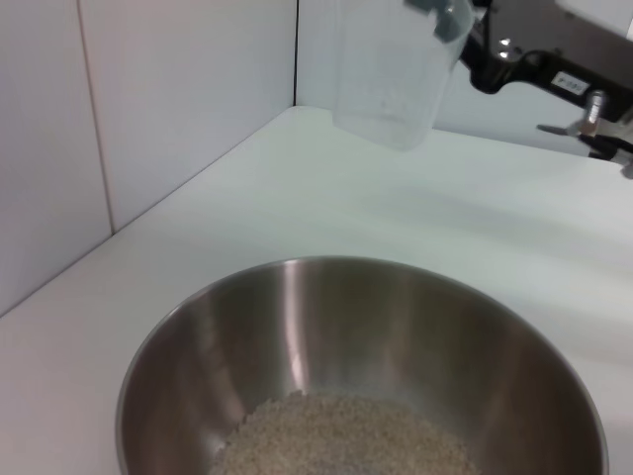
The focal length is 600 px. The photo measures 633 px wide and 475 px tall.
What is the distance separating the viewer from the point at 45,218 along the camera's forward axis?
0.465 metres

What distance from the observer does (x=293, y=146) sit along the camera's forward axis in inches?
28.70

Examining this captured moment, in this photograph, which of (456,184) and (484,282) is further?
(456,184)

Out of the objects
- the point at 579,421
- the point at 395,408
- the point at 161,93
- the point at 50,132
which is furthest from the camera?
the point at 161,93

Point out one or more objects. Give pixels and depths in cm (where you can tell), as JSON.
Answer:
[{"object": "table", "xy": [475, 219], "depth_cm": 60.2}, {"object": "white wall", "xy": [179, 110], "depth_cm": 59.1}, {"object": "cup", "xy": [391, 69]}]

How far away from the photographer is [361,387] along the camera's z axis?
390 millimetres

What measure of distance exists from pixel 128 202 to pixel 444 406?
1.113ft

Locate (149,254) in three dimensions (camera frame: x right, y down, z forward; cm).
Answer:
(-13.9, 1.3, 52.7)

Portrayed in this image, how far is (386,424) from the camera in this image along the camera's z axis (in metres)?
0.374

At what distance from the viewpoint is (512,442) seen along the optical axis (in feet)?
1.078

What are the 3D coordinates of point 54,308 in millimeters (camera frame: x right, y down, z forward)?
(-194, 52, 462)

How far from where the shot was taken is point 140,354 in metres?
0.290

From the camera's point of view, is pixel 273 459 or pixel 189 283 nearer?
pixel 273 459

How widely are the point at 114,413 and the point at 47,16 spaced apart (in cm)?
26.9

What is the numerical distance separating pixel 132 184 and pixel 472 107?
44.0 centimetres

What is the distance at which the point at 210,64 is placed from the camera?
618 millimetres

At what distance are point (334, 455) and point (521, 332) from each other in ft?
0.421

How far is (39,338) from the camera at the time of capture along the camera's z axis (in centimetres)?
43.3
